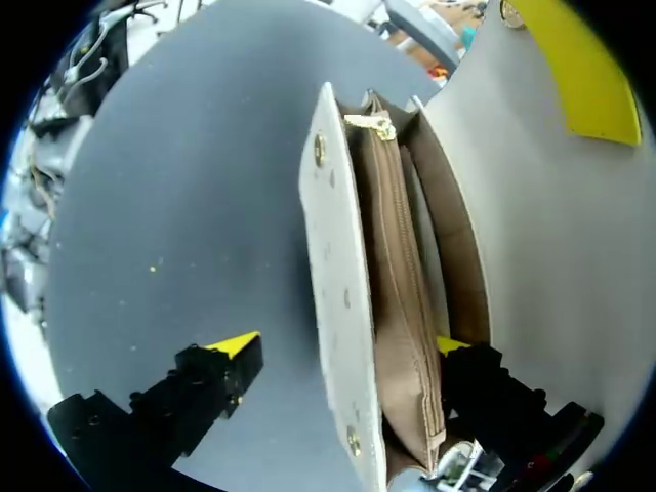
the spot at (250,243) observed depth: 182mm
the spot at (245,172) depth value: 181mm
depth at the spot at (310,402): 199mm
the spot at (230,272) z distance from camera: 171mm
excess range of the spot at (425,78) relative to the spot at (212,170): 252mm
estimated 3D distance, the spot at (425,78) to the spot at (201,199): 621mm
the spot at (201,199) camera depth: 158mm
